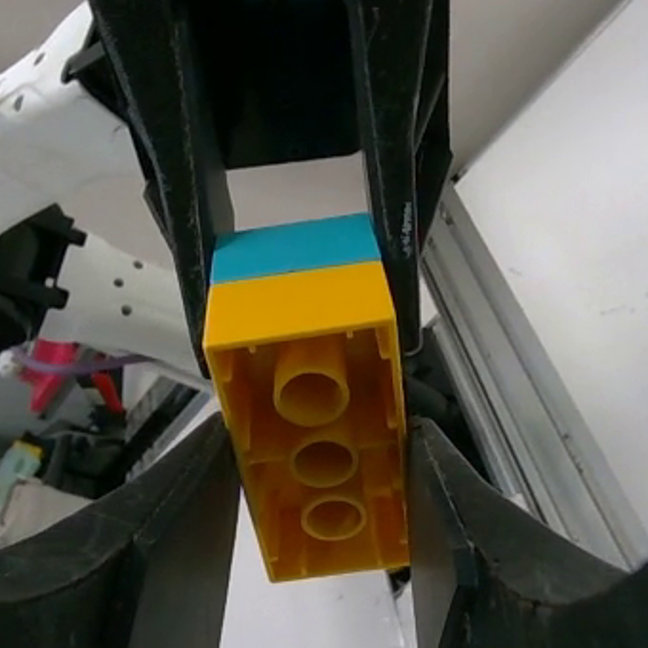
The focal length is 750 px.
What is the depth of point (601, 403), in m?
0.538
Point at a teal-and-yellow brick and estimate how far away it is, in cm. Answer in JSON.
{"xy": [300, 326], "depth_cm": 12.3}
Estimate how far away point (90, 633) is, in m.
0.065
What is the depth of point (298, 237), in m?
0.148
